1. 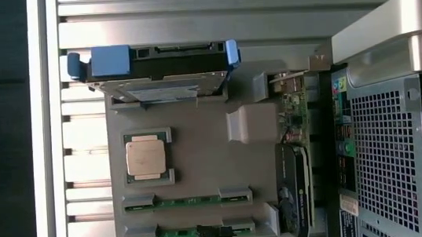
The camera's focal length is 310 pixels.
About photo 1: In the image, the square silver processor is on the left.
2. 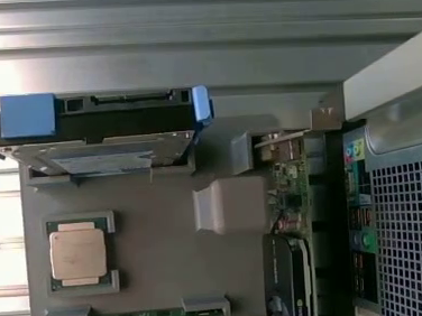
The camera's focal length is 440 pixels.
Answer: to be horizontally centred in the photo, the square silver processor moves right.
